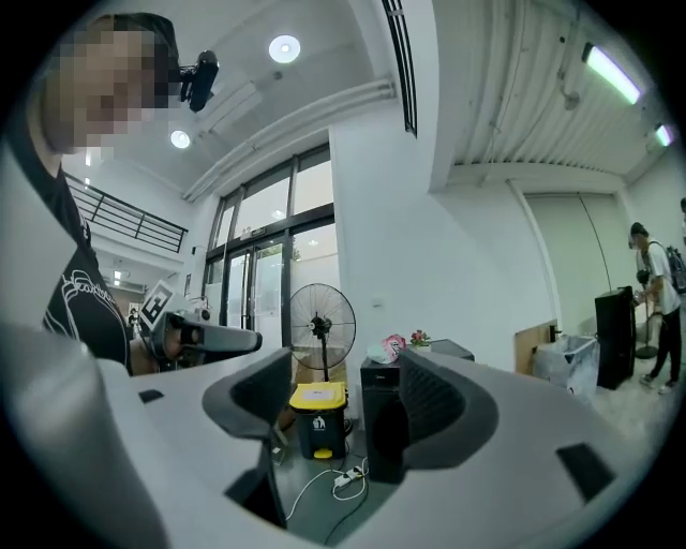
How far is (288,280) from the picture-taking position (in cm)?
234.6

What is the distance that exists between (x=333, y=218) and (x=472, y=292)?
1.982m

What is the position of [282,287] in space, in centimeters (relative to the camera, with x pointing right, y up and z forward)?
(-89.7, -23.8, 234.6)

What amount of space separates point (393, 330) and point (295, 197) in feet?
8.918

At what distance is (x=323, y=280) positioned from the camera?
2.187 m

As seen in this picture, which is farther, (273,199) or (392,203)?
(273,199)

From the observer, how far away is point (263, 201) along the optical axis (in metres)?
3.154

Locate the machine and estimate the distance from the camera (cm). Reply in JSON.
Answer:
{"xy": [377, 403], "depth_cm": 70.4}

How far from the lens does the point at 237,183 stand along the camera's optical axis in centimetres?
356.9

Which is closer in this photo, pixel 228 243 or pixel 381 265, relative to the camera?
pixel 381 265

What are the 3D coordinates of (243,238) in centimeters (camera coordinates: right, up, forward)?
(-192.3, 65.6, 285.9)

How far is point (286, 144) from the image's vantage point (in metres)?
2.836

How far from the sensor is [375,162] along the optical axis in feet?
6.600

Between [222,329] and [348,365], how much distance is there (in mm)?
1651

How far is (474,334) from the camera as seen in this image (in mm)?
1222

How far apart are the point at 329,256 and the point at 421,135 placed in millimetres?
1821

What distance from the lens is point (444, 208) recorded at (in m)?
1.576

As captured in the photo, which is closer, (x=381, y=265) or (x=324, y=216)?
(x=381, y=265)
